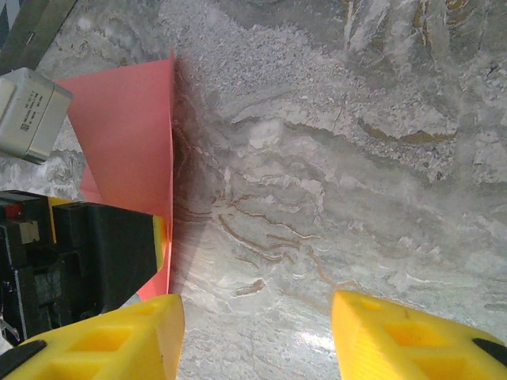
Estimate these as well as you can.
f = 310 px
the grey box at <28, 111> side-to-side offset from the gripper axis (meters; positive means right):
-0.108
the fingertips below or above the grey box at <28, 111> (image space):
below
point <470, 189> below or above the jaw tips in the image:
above
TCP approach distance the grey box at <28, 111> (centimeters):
7.8
